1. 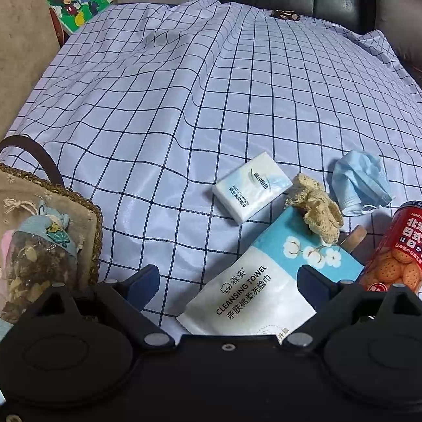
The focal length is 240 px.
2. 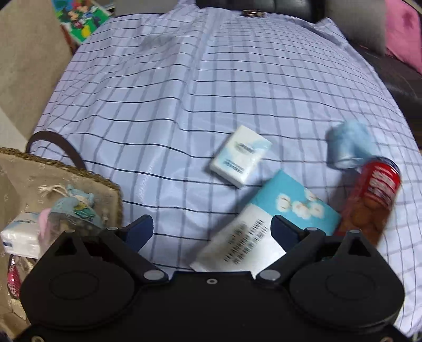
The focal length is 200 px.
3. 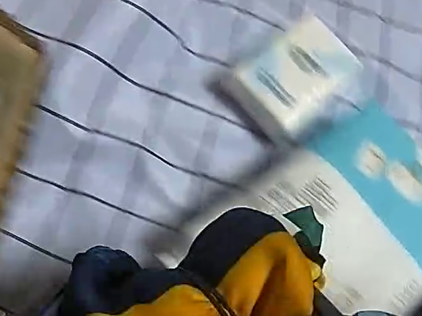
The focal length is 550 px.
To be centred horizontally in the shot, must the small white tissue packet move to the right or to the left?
Left.
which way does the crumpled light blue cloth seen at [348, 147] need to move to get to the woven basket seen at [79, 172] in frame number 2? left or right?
Left.
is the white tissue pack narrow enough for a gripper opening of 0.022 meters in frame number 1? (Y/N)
N.
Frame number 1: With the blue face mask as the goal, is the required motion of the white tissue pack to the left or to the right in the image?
Right.
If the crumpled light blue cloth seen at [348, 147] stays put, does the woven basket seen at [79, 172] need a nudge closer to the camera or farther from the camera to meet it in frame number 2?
Farther.
